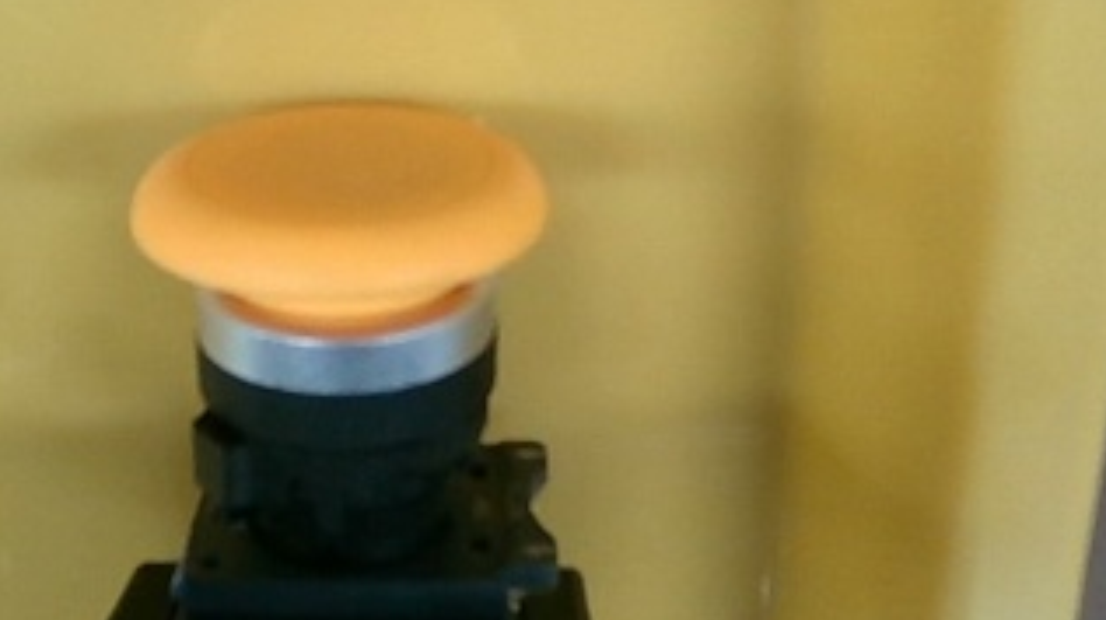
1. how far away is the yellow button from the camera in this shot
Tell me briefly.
About 0.126 m from the camera.
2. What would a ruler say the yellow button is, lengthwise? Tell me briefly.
That's around 0.039 m.
